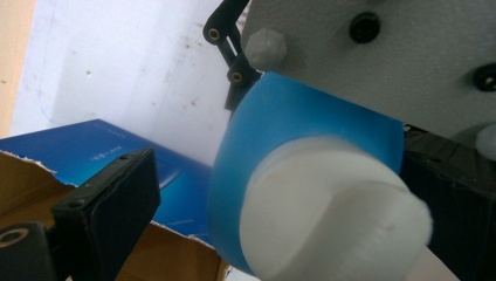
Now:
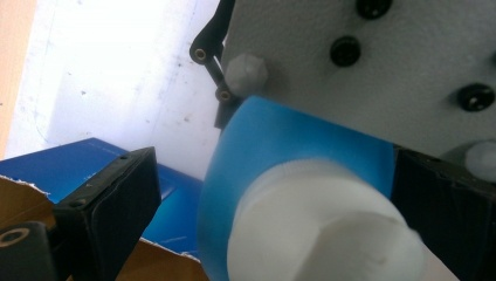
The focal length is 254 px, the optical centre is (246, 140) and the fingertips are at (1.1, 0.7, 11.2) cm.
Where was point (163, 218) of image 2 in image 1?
[170, 201]
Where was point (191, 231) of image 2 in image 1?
[197, 214]
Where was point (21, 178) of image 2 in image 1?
[27, 156]
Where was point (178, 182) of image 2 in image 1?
[184, 166]
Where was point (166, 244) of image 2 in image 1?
[173, 226]
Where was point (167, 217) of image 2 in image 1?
[174, 200]
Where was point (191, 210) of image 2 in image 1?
[197, 194]
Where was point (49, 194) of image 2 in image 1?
[56, 173]
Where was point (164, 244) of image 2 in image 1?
[171, 226]
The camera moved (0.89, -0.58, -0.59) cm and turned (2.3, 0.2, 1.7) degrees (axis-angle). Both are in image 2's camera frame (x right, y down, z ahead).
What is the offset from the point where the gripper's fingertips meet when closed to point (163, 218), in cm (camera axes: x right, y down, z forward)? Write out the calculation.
In image 1: (170, 201)
Lens distortion: small
With the camera's turn undone = (170, 201) rotated by (-2.3, -0.2, -1.7) degrees = (170, 214)
Parallax in x = 170 − 163 = 7 px, too small to triangulate
Depth by eye ≈ 26.5 cm
Right of the camera ≈ -8.8 cm
Down from the camera ≈ 8.2 cm
Offset = (right, down, depth) − fingertips = (-8.8, 8.2, 26.5) − (1.1, 0.7, 11.2) = (-9.9, 7.5, 15.3) cm
Would closing now pinch that exact spot? no
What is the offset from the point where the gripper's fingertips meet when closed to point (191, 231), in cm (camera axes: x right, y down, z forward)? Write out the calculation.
In image 1: (197, 214)
Lens distortion: small
With the camera's turn undone = (197, 214) rotated by (-2.3, -0.2, -1.7) degrees = (198, 227)
Parallax in x = 198 − 191 = 7 px, too small to triangulate
Depth by eye ≈ 26.2 cm
Right of the camera = (x − centre x) × depth ÷ focal length = (191 − 246) × 26.2 ÷ 254 = -5.7 cm
Down from the camera = (y − centre y) × depth ÷ focal length = (231 − 140) × 26.2 ÷ 254 = 9.4 cm
Offset = (right, down, depth) − fingertips = (-5.7, 9.4, 26.2) − (1.1, 0.7, 11.2) = (-6.8, 8.7, 15.0) cm
Would closing now pinch that exact spot? no
